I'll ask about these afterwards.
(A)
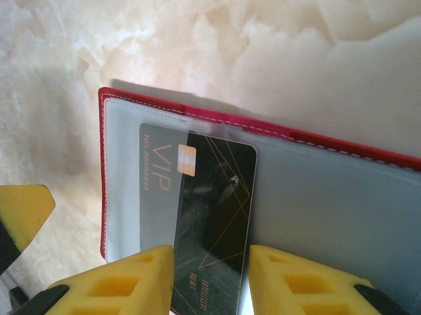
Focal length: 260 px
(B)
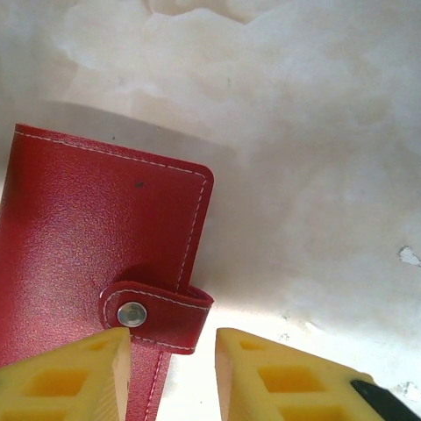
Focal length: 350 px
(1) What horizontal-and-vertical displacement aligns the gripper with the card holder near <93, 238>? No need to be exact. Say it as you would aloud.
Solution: Three centimetres to the left, two centimetres up
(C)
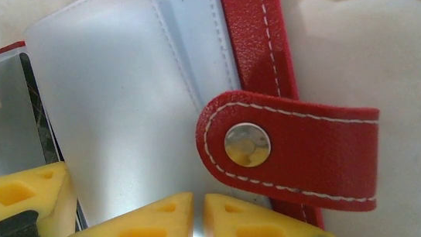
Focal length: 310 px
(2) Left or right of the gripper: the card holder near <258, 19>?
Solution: Right
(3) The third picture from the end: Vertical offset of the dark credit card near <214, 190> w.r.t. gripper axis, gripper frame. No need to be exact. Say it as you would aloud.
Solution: Two centimetres up
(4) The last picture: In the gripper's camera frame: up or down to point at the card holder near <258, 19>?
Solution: Up
